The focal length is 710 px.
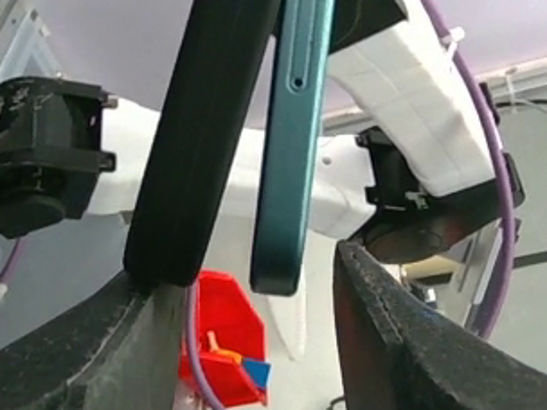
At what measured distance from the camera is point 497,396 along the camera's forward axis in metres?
0.071

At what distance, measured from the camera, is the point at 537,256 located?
9.503 ft

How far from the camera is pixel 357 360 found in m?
0.112

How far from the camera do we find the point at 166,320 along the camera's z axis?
122mm

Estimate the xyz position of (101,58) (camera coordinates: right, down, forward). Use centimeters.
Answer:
(-18.3, -15.7, 74.3)

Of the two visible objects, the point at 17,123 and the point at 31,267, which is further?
the point at 31,267

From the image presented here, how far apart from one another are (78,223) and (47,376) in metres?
0.643

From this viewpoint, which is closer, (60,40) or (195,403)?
(60,40)

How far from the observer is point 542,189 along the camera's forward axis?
10.093 ft

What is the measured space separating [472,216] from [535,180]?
2.837 m

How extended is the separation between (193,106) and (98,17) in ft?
2.142

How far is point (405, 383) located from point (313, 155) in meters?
0.037

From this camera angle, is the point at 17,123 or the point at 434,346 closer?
the point at 434,346

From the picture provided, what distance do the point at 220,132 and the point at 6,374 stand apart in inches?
1.72

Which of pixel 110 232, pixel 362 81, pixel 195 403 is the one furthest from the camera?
pixel 195 403

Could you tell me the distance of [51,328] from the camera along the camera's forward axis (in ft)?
0.313

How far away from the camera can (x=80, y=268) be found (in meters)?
0.684

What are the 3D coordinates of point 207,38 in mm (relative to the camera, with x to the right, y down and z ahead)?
(-9, -24, 99)

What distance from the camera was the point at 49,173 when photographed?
16.18 inches

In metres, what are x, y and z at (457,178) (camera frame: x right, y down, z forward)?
(0.120, -0.017, 0.460)

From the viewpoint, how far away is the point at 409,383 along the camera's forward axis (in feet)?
0.256

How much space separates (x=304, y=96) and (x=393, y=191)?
40.4cm

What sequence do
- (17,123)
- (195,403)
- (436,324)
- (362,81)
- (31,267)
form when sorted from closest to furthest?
(436,324) < (362,81) < (17,123) < (31,267) < (195,403)
